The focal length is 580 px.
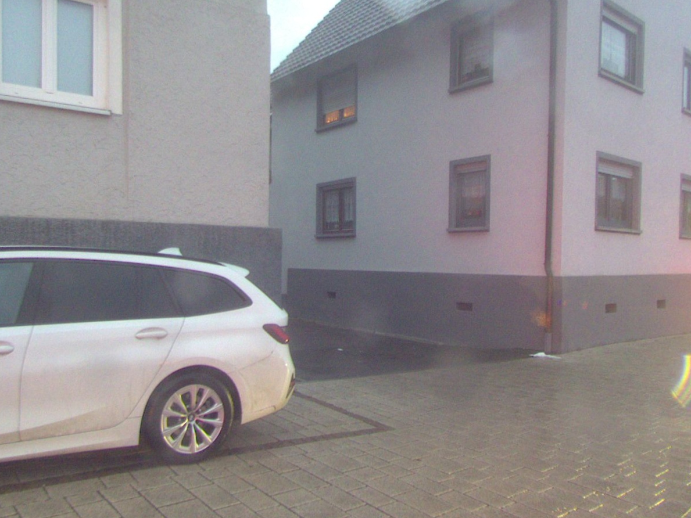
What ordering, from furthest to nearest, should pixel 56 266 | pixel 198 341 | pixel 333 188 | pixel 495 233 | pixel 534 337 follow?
pixel 333 188, pixel 495 233, pixel 534 337, pixel 198 341, pixel 56 266

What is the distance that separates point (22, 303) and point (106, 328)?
523mm

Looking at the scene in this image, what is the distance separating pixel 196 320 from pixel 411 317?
927 centimetres

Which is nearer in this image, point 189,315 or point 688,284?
point 189,315

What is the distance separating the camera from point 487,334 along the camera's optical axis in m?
11.4

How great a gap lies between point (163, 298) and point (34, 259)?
2.79ft

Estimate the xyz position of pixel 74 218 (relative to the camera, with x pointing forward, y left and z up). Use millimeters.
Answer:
(5441, 2657, 387)

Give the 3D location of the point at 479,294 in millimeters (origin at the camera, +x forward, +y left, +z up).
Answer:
(11581, -2609, -665)

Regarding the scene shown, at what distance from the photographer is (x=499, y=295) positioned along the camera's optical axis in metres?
11.2

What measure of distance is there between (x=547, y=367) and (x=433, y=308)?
4.15m

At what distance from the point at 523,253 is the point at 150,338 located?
28.0ft

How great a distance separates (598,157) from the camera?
1106cm

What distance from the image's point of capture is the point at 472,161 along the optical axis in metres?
12.0

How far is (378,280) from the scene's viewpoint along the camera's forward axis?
13774 millimetres

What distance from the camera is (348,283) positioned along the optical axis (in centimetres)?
1456

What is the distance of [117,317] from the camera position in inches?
145

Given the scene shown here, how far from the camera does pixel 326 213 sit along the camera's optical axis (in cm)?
1574

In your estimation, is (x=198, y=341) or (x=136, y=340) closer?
(x=136, y=340)

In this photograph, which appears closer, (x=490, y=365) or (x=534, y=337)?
(x=490, y=365)

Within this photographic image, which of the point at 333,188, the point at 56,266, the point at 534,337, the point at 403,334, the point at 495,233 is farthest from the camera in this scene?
the point at 333,188

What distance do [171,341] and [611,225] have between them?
9.70 metres

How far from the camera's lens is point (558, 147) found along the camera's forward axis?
10428 millimetres

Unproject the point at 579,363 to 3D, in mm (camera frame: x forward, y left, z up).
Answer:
(9131, -3545, -1534)
